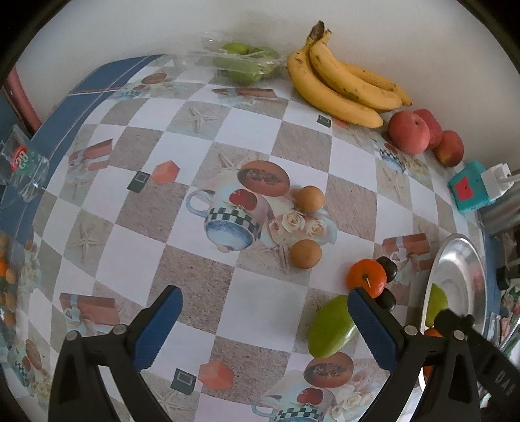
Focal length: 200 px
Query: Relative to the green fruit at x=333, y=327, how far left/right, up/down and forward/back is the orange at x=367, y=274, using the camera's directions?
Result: 35 mm to the right / 35 mm up / 20 mm forward.
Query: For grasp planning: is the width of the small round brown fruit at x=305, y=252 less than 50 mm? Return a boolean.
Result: True
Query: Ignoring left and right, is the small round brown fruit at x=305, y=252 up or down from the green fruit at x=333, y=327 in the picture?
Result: Up.
